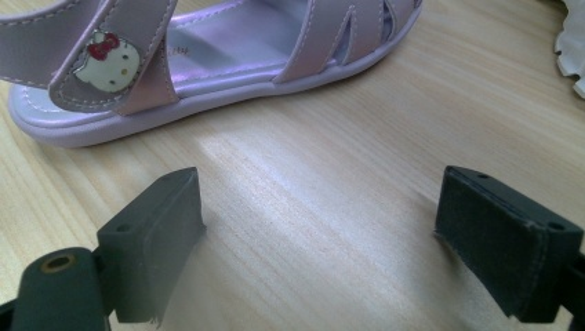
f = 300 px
> distance from camera to the spot at column 364, row 253? Reply in plain English.
Along the camera's viewing axis, the spot at column 364, row 253 is 9.8 cm out.
> How far is the spot at column 185, row 301 to the spot at column 551, row 91? Reply in plain English.
The spot at column 185, row 301 and the spot at column 551, row 91 are 16.8 cm apart.
> Camera-wise, the spot at column 553, row 50 or the spot at column 100, row 119, which is closer? Reply in plain English.
Comparing how far the spot at column 553, row 50 and the spot at column 100, row 119 are from the camera, the nearer is the spot at column 100, row 119.
> Length of the straight line joining the spot at column 392, row 50 and the spot at column 364, row 253? Reply in plain English.
Taking depth into account, the spot at column 392, row 50 and the spot at column 364, row 253 are 9.8 cm apart.
